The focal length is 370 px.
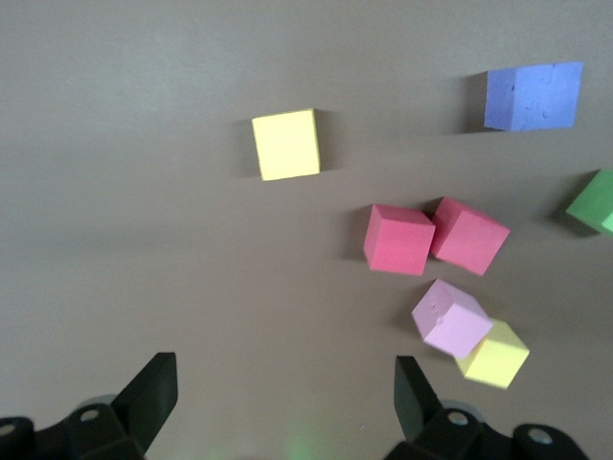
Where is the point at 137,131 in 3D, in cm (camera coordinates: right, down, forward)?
(-20.0, -11.9, 42.8)

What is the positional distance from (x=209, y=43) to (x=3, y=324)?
0.48 metres

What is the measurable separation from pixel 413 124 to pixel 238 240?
252 mm

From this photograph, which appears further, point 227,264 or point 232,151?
point 227,264

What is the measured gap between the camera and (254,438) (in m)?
0.59

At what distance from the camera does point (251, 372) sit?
0.55m

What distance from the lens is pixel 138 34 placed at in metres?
0.39

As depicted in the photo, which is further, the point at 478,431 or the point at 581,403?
the point at 581,403

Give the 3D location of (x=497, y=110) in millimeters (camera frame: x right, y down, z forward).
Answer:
(197, -129, 387)

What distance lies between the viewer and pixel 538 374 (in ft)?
1.76

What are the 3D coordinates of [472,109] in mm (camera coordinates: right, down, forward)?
(183, -139, 414)

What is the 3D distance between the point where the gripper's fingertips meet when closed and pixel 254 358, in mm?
397

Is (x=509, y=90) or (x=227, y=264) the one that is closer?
(x=509, y=90)

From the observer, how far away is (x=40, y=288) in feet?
1.65

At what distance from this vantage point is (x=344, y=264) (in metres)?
0.48

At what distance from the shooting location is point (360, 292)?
49.6cm

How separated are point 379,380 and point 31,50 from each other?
60.0 centimetres

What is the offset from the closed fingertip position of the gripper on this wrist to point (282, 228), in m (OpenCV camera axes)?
(-0.024, -0.069, 0.303)

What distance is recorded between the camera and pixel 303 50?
39.6 centimetres

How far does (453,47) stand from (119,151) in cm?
39.5

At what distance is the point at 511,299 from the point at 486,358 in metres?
0.10

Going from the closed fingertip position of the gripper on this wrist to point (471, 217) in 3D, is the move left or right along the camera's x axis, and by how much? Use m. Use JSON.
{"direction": "right", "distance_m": 0.184}

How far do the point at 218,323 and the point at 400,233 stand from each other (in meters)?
0.28

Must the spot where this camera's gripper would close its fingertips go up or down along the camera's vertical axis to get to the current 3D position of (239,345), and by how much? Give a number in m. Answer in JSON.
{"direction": "down", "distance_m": 0.097}

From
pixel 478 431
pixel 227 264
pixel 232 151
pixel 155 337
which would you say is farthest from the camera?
pixel 155 337

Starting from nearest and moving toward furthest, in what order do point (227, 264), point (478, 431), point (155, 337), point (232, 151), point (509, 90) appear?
1. point (478, 431)
2. point (509, 90)
3. point (232, 151)
4. point (227, 264)
5. point (155, 337)

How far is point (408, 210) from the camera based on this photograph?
0.45 metres
